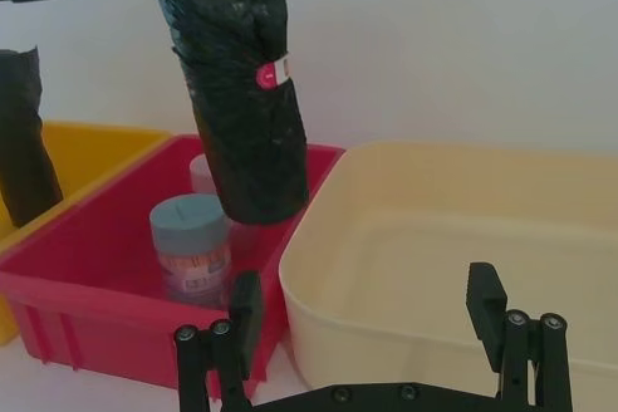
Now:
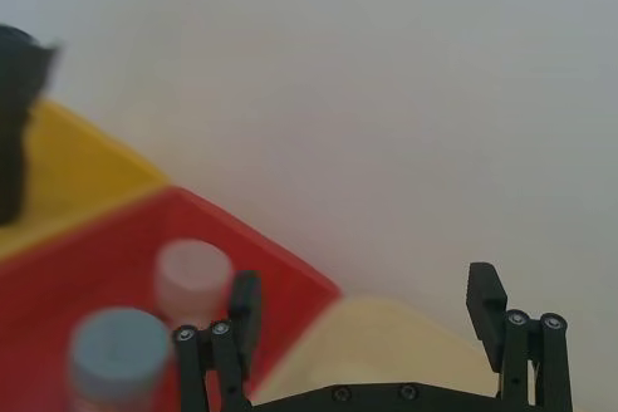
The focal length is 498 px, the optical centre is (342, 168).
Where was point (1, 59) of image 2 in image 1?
out of view
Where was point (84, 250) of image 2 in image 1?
[127, 196]
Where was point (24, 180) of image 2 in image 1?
[53, 178]
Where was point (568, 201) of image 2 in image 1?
[488, 2]
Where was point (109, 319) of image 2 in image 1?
[169, 203]
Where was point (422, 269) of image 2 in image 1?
[405, 119]
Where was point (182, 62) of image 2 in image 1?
[140, 44]
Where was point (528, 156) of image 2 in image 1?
out of view
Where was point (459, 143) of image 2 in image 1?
out of view
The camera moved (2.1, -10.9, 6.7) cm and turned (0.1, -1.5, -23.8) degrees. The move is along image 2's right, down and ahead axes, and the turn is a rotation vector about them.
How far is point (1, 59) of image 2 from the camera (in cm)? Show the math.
In image 1: out of view, so can't triangulate
Depth ≈ 34.0 cm
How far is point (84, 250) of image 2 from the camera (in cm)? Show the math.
In image 1: (127, 196)
Lens distortion: small
Without the rotation = (127, 196) rotated by (-0.1, 1.5, 23.8) degrees = (149, 111)
Parallax in y = 111 - 250 = -139 px
Pixels from centre = 111 - 168 = -57 px
Depth = (focal length * move down - pixels from centre * move ahead) / parallax = (498 * (-10.9) - (-57) * 6.7) / (-139) = (-5428.2 - (-381.9)) / (-139) = -5046.3 / (-139) = 36.3 cm
